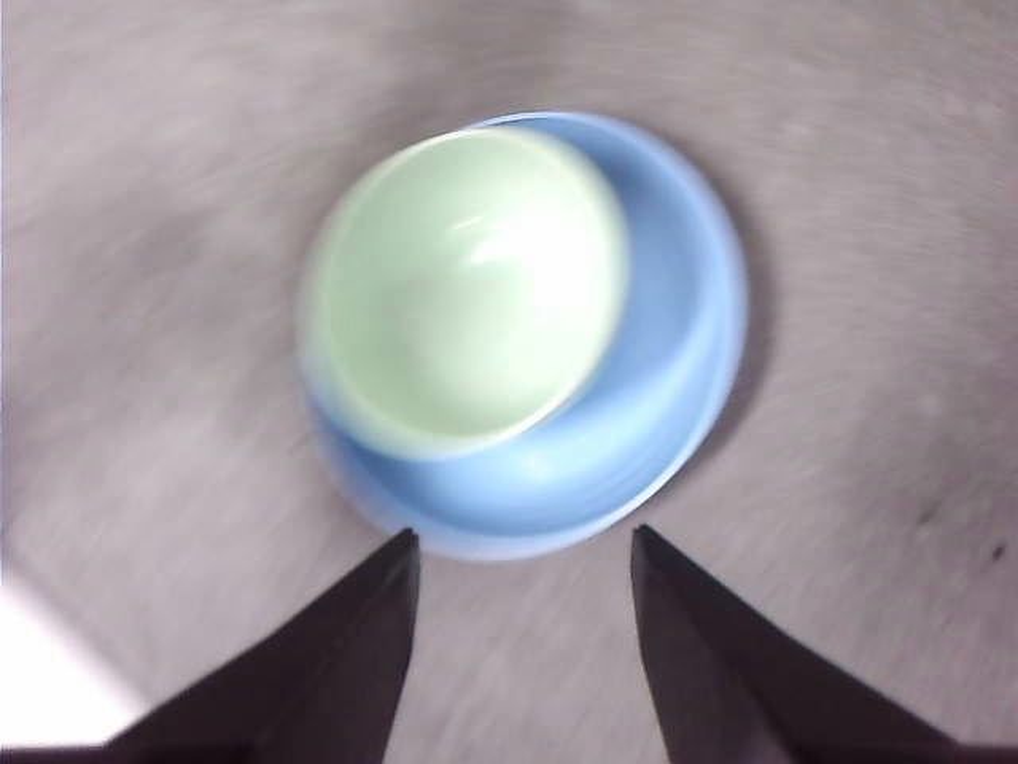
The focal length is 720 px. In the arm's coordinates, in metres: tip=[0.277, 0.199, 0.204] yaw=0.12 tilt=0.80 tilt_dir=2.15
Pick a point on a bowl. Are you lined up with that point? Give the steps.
Bowl: pixel (465, 287)
Where the gripper would land, going straight down: (709, 594)
Offset right in the picture ≈ -0.103 m
Offset up in the picture ≈ 0.141 m
Picture right, in the arm's axes = (cos(yaw), sin(yaw)) = (cos(0.12), sin(0.12)) = (0.993, 0.120)
Picture up, in the arm's axes = (-sin(yaw), cos(yaw)) = (-0.120, 0.993)
Move = offset right × picture right + offset up × picture up = -0.103 × (0.993, 0.120) + 0.141 × (-0.120, 0.993) = (-0.119, 0.128) m
New position = tip + move = (0.277, 0.199) + (-0.119, 0.128) = (0.158, 0.327) m
Length of the move = √((-0.119)² + 0.128²) = 0.175 m
Lined up (within 0.02 m)? 0.175 ≥ 0.02, so no
